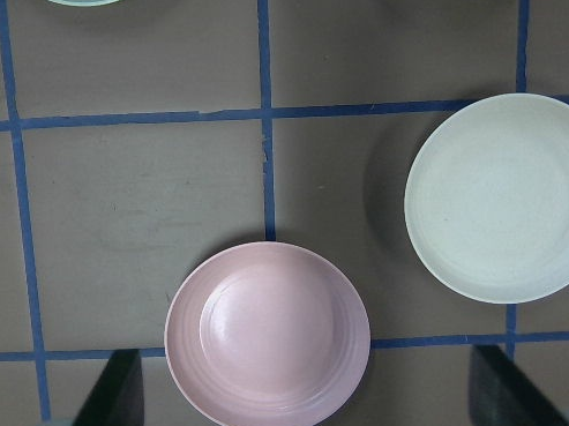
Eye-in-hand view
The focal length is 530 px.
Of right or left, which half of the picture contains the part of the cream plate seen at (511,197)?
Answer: right
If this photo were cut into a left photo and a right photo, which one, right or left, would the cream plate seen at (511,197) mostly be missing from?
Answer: left
